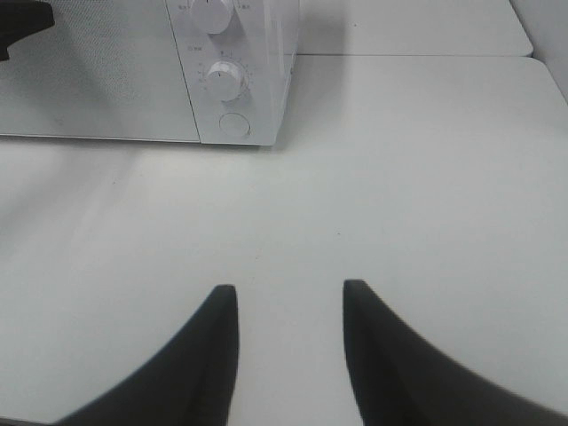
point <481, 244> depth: 17.0 in.
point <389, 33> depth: 28.6 in.
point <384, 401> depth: 3.2 in.
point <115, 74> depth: 18.7 in.
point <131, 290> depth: 16.4 in.
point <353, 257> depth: 16.9 in.
